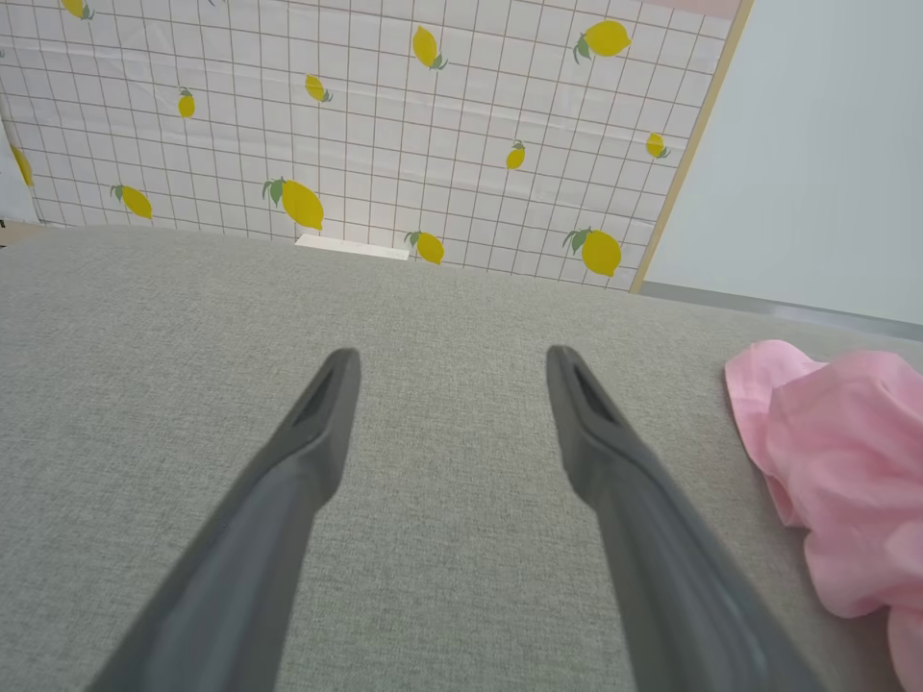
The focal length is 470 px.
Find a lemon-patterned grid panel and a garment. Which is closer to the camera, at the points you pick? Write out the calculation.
Lemon-patterned grid panel: pixel (358, 113), depth ≈ 78.4 cm
Garment: pixel (859, 481), depth ≈ 18.4 cm
Compare the depths: 18.4 < 78.4
Answer: garment
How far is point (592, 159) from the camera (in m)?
0.797
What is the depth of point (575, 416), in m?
0.083
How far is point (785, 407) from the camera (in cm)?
23.8
